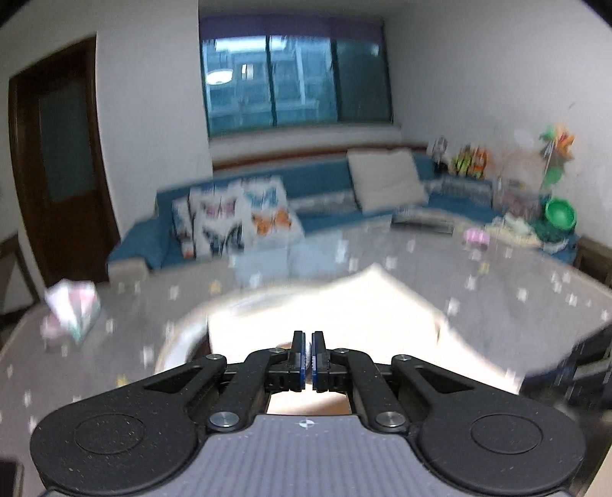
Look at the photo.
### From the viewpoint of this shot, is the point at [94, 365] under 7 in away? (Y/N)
N

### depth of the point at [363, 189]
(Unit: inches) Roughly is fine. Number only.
78

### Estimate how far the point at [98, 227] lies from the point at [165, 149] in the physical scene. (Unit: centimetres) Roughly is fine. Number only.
79

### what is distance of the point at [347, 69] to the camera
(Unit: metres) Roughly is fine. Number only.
2.47

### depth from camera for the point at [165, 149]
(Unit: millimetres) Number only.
1645

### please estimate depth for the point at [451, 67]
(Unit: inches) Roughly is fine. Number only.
72

